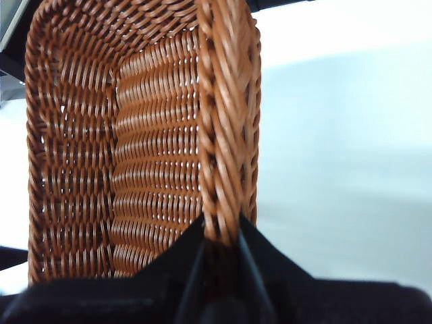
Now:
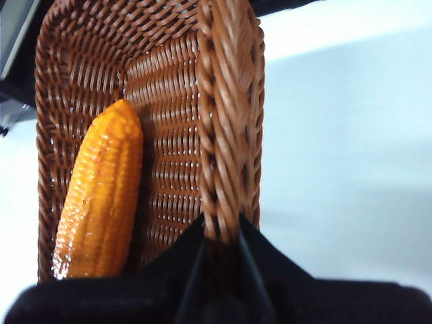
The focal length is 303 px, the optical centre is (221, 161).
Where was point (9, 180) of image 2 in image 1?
out of view
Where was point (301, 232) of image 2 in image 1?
[298, 230]
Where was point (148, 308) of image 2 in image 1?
on the gripper
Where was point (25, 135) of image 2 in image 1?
[16, 114]
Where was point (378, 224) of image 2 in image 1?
[376, 226]
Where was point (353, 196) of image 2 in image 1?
[352, 197]
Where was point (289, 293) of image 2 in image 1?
on the gripper
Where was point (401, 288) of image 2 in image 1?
on the gripper
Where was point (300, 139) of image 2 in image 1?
[303, 137]
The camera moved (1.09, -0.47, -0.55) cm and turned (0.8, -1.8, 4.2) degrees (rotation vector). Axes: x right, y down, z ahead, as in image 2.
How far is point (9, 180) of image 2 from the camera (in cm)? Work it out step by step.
Same point in image 1: out of view, so can't triangulate
Estimated depth ≈ 76.0 cm
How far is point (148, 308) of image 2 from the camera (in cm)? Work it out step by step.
Same point in image 1: it moves with the camera, so can't triangulate
Estimated depth ≈ 5.5 cm
